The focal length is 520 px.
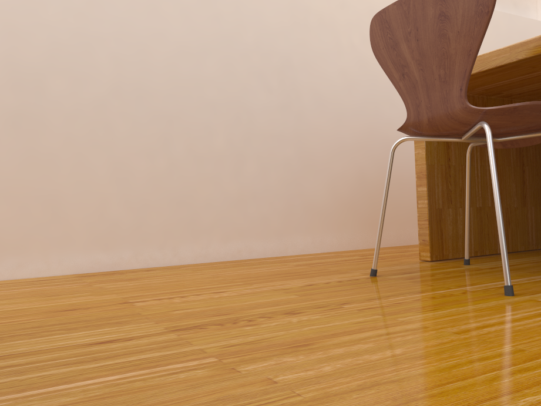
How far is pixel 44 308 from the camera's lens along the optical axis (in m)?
1.08

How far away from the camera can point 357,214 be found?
2265 mm

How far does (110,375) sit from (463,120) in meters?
0.93

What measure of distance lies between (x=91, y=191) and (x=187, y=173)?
0.34m

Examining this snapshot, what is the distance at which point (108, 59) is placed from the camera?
1767 mm

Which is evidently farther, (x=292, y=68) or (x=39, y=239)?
(x=292, y=68)

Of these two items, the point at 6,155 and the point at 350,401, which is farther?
the point at 6,155

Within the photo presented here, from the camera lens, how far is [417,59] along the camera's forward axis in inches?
48.7

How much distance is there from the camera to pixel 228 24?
1.99 meters

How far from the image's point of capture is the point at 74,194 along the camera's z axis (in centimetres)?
170

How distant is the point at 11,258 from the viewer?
1610 millimetres

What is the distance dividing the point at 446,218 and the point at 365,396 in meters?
1.30

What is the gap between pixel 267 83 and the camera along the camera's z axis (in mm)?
2065

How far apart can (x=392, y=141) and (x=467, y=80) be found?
4.08ft

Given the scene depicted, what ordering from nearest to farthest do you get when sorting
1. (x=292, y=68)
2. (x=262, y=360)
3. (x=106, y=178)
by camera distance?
1. (x=262, y=360)
2. (x=106, y=178)
3. (x=292, y=68)

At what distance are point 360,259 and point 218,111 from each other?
759 millimetres

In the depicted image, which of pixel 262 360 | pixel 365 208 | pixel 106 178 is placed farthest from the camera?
pixel 365 208

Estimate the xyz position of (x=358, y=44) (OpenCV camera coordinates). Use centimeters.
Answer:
(39, -70, 230)

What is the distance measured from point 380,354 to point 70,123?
4.55 ft

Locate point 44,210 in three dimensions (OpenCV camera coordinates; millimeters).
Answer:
(-718, 24, 1658)

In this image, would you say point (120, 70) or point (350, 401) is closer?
point (350, 401)

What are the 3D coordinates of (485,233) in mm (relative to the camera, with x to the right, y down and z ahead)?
(745, 106, 1801)

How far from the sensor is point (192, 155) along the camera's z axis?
1905 mm
